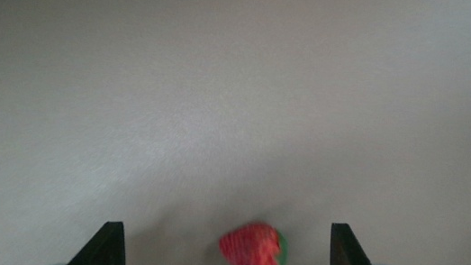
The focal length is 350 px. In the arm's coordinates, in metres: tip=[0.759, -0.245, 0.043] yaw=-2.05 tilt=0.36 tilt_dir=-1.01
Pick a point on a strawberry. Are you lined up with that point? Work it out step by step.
Strawberry: pixel (254, 248)
Where the gripper would land: (218, 218)
Offset right in the image ≈ 0.020 m
Offset up in the image ≈ -0.015 m
Image right, in the arm's axes = (cos(yaw), sin(yaw)) = (cos(-2.05), sin(-2.05)) = (-0.461, -0.887)
Image up, in the arm's axes = (-sin(yaw), cos(yaw)) = (0.887, -0.461)
Move = offset right × image right + offset up × image up = 0.020 × (-0.461, -0.887) + (-0.015) × (0.887, -0.461) = (-0.023, -0.011) m
New position = tip + move = (0.759, -0.245) + (-0.023, -0.011) = (0.736, -0.256) m
Length of the move = √((-0.023)² + (-0.011)²) = 0.025 m
Lined up (within 0.02 m)? 0.025 ≥ 0.02, so no
